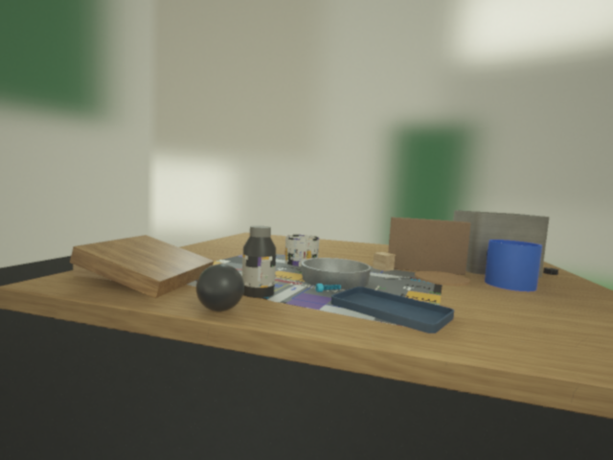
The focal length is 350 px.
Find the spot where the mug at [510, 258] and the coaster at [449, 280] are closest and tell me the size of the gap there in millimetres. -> 30mm
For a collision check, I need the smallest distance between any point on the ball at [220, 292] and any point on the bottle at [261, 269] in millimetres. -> 34mm
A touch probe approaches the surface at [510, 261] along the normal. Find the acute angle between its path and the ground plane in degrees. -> 0°
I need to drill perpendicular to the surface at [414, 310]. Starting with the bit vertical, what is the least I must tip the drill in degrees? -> 2°
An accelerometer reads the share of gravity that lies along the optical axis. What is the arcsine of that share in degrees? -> 6°
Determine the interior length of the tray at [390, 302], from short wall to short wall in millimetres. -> 138mm
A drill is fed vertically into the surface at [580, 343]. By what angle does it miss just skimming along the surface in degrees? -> 90°
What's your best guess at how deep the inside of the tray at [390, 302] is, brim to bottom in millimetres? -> 9mm
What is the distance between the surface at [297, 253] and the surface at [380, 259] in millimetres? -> 169mm
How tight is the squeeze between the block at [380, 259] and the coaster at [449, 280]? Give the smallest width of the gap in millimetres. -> 48mm
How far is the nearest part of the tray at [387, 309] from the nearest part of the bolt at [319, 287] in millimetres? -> 21mm
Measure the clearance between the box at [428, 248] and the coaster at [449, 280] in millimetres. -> 8mm
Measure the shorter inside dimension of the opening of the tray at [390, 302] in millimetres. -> 75mm
